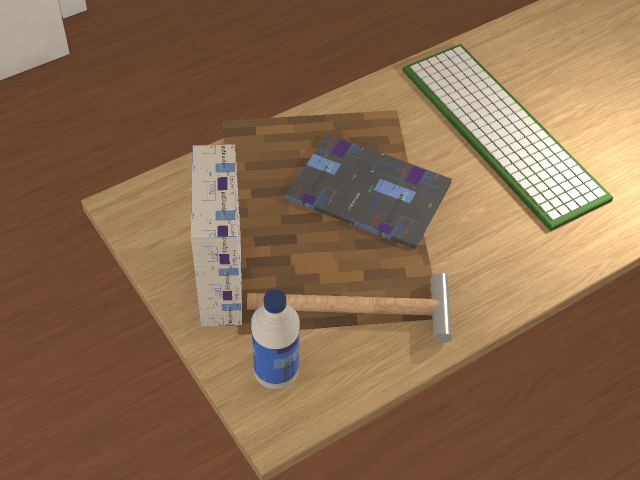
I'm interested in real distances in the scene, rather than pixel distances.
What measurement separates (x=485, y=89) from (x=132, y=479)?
1078mm

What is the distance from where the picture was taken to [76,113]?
9.292 feet

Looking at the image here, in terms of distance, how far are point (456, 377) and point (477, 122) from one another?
0.742 m

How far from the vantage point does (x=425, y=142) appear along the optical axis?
1.807m

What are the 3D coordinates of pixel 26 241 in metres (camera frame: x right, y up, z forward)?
(-0.720, -0.004, 2.558)

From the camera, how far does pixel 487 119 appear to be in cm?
182.1

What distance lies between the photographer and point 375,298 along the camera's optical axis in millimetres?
1568

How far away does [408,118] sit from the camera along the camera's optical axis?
1.842 metres

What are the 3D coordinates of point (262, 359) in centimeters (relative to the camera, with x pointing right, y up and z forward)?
(-8.0, -16.6, 144.4)

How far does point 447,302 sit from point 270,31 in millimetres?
1683

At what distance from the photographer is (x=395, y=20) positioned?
3.102 meters

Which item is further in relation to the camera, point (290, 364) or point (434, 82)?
point (434, 82)

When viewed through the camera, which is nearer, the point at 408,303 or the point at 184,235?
the point at 408,303

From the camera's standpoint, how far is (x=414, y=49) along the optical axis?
9.925 feet

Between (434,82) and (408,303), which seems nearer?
(408,303)

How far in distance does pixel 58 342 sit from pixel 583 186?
126.4cm

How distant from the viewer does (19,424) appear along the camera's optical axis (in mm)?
2251
